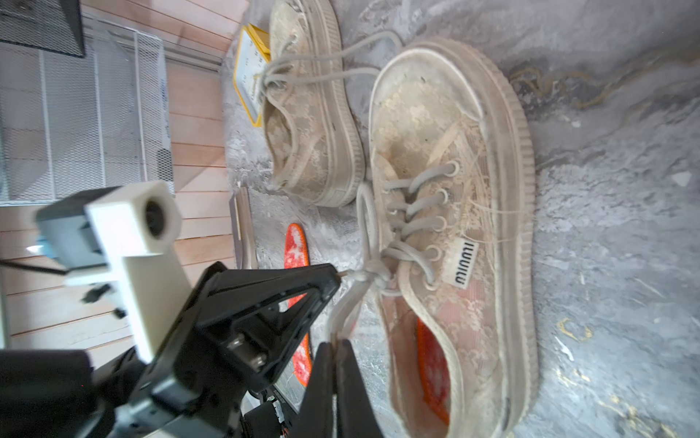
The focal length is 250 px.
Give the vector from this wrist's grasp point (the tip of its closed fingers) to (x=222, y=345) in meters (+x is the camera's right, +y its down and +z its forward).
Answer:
(-0.064, 0.017, 0.041)

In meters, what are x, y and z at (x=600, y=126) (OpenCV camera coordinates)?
(0.142, -0.044, 0.130)

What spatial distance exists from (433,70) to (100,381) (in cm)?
26.7

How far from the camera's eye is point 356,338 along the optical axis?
298 millimetres

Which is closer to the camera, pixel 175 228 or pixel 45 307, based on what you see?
pixel 175 228

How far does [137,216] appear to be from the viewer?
114 millimetres

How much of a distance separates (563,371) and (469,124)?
152 mm

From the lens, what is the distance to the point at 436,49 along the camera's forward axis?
0.15 m

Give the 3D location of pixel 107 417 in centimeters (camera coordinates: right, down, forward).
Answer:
(-13.6, 11.2, 14.5)

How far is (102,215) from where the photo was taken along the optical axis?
11.0 cm

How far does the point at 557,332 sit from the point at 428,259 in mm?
95

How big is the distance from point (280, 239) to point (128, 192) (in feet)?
1.08

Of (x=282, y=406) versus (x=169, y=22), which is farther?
(x=169, y=22)

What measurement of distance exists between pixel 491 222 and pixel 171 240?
177 millimetres

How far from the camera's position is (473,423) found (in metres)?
0.13

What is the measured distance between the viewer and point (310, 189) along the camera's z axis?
248 millimetres

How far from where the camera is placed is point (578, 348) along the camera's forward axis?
0.14 metres

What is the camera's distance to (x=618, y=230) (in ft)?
0.42

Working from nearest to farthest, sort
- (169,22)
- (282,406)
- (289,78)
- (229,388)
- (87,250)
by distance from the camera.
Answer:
(87,250)
(229,388)
(289,78)
(282,406)
(169,22)

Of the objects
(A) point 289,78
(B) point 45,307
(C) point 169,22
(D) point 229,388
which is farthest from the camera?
(C) point 169,22

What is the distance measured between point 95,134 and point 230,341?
577 mm

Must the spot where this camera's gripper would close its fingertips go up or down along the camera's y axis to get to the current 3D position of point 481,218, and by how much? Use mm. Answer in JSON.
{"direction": "up", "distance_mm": 49}

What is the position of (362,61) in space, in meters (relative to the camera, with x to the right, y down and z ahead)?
(0.028, -0.153, 0.261)

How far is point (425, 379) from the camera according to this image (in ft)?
0.56

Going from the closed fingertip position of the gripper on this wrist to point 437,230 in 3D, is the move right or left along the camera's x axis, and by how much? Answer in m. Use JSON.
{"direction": "right", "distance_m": 0.059}

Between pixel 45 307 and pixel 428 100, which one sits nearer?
pixel 428 100

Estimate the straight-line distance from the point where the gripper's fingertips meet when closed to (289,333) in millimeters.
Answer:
69
